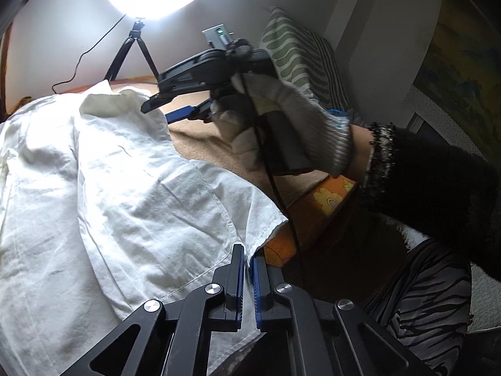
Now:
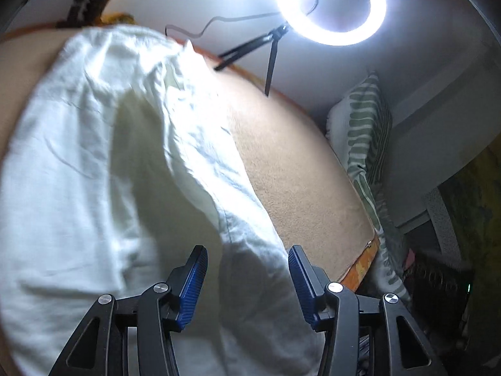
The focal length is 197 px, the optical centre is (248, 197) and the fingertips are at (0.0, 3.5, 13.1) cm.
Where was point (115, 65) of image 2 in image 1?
[9, 143]
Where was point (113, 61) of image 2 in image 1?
[8, 141]
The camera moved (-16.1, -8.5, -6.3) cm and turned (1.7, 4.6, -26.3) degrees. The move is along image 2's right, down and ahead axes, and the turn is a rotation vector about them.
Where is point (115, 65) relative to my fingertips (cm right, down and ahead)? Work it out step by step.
In image 1: (9, 143)
Lens distortion: too large to triangulate
Estimated depth ≈ 14.3 cm
Right of the camera ≈ -14.9 cm
Down from the camera ≈ -14.8 cm
Offset = (right, down, depth) - fingertips = (-14.9, -14.8, 14.3) - (0.0, 3.5, 13.1) = (-14.9, -18.3, 1.2) cm
Between the fingers? no
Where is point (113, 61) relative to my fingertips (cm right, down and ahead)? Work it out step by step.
In image 1: (8, 141)
Lens distortion: too large to triangulate
Estimated depth ≈ 14.1 cm
Right of the camera ≈ -15.2 cm
Down from the camera ≈ -15.3 cm
Offset = (right, down, depth) - fingertips = (-15.2, -15.3, 14.1) - (0.0, 3.5, 13.1) = (-15.2, -18.8, 1.0) cm
Between the fingers? no
